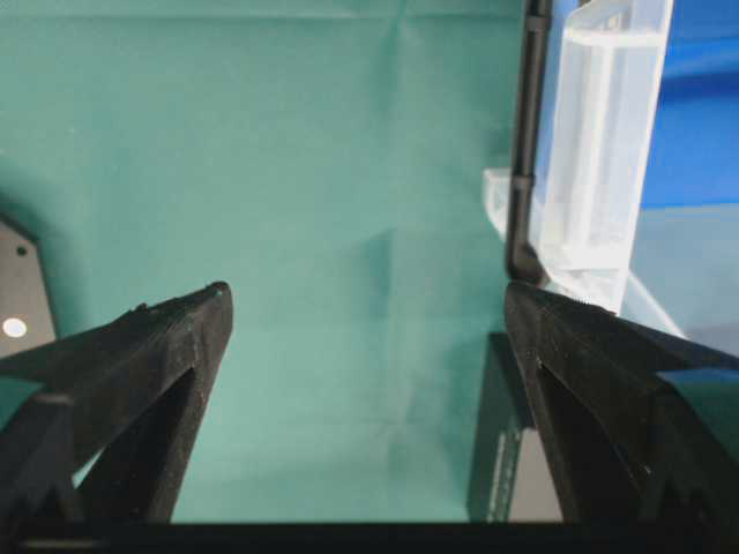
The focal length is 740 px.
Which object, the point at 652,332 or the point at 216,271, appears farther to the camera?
the point at 216,271

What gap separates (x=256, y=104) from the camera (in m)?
0.363

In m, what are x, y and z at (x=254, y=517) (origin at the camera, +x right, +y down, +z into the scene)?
(-0.068, 0.163, 0.488)

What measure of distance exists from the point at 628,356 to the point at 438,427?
0.360m

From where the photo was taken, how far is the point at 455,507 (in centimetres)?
49.5

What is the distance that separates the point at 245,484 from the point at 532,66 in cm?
32.5

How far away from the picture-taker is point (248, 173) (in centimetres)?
37.9

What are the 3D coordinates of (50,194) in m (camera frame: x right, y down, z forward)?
(-0.158, -0.040, 0.377)

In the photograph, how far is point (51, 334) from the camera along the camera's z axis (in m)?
0.392

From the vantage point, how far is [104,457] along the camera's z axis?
0.427 ft

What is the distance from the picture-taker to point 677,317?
443 mm

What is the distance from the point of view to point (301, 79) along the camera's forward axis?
359 mm

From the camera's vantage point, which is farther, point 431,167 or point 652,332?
point 431,167

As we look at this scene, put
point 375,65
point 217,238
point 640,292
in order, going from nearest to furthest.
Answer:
point 640,292, point 375,65, point 217,238

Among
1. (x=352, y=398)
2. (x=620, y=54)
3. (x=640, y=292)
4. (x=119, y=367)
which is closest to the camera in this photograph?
(x=119, y=367)

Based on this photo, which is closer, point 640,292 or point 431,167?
point 640,292

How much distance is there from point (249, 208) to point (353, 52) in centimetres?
9.7

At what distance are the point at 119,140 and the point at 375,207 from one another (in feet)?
0.442

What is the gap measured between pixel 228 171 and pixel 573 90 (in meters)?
0.205

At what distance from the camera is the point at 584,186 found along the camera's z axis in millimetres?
227

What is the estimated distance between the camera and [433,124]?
14.73 inches

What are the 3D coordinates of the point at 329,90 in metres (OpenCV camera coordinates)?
(-0.014, -0.089, 0.362)

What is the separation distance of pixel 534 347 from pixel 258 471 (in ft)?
1.155
